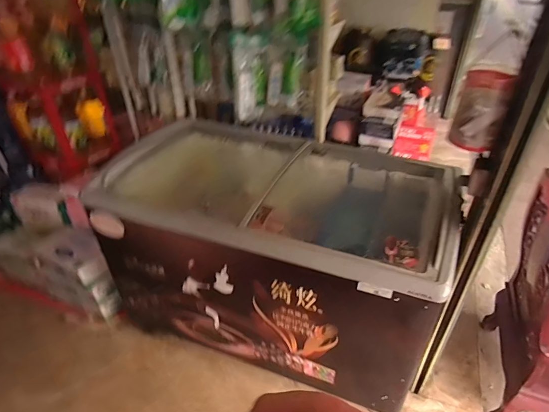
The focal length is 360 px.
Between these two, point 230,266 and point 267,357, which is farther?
point 267,357

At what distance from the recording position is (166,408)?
1.446m

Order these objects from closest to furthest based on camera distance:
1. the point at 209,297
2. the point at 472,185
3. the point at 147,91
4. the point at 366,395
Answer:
1. the point at 472,185
2. the point at 209,297
3. the point at 366,395
4. the point at 147,91

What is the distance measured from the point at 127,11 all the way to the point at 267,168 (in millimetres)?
918

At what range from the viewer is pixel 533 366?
1157 millimetres

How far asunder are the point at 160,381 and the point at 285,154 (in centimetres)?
112.7

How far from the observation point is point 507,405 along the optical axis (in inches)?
48.61

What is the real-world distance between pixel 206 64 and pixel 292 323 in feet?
3.836

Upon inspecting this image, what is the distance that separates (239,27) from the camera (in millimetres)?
1441

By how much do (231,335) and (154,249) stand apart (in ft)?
1.477

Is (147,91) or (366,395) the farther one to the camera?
(147,91)

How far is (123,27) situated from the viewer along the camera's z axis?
178.8cm

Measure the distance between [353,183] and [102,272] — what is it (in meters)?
1.146

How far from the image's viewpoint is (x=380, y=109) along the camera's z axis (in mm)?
2025

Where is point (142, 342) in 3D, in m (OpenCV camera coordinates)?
(-0.621, 0.657, 1.710)

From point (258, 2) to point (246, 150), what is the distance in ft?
1.777

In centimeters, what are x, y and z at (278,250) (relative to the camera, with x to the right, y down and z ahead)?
(1.5, 13.8, 105.7)

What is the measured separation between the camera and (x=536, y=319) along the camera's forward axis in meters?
1.178

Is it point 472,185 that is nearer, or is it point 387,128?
point 472,185

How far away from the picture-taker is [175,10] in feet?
4.928

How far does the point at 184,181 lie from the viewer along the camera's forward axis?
1.338m

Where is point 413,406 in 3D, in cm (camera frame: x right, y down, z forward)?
(57.7, 83.1, 135.4)

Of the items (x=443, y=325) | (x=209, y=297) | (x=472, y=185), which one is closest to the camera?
(x=472, y=185)
